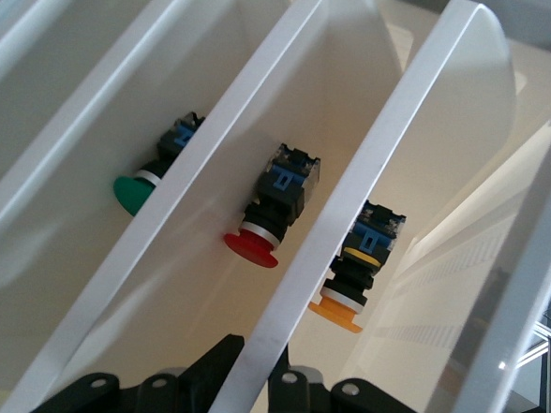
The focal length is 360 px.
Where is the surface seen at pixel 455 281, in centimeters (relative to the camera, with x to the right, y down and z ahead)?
(9.8, 4.1, 19.6)

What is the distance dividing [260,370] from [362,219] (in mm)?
142

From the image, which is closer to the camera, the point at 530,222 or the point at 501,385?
the point at 501,385

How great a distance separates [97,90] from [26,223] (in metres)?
0.072

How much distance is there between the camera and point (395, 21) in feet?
0.636

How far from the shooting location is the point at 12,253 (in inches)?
6.72

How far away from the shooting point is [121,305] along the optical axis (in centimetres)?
14.9

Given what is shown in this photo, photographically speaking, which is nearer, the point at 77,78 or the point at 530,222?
the point at 530,222

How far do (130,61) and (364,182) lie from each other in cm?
13.0

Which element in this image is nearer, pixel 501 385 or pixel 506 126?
pixel 501 385

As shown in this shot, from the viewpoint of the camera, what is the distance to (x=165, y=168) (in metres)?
0.220

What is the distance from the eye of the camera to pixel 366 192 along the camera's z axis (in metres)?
0.139

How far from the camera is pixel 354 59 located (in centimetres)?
21.9

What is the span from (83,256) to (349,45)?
0.200 metres

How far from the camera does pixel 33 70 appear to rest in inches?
8.17

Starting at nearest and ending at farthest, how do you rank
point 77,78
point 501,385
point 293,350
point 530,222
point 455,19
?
point 501,385
point 530,222
point 455,19
point 77,78
point 293,350

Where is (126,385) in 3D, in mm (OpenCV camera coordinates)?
(-78, 93, 185)

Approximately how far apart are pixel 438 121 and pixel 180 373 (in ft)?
0.668

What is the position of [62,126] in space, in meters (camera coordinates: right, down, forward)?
(-0.099, -0.037, 0.168)

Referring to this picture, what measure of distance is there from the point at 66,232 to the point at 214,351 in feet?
0.374

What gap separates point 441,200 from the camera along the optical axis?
30.6 cm

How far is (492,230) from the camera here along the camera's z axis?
0.181 metres

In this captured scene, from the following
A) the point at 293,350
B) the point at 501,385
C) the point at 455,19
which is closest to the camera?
the point at 501,385
